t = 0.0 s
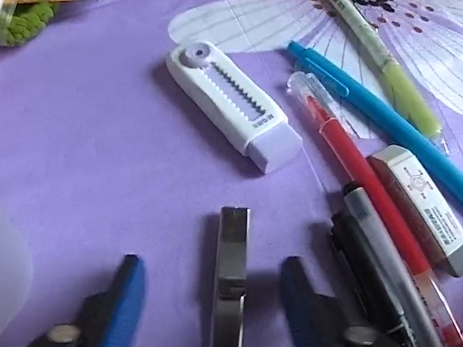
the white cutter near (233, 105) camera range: 14.9 cm
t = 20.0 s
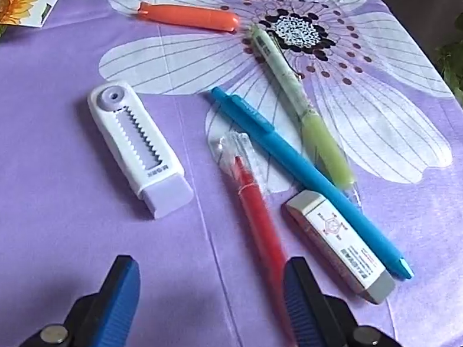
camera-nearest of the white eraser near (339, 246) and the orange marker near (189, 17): The white eraser
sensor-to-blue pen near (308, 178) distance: 17.4 cm
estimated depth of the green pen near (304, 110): 19.2 cm
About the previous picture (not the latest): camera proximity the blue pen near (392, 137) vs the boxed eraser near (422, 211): The boxed eraser
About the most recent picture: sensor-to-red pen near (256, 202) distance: 16.6 cm
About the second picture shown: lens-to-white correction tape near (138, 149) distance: 16.3 cm
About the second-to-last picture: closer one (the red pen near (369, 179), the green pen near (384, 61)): The red pen
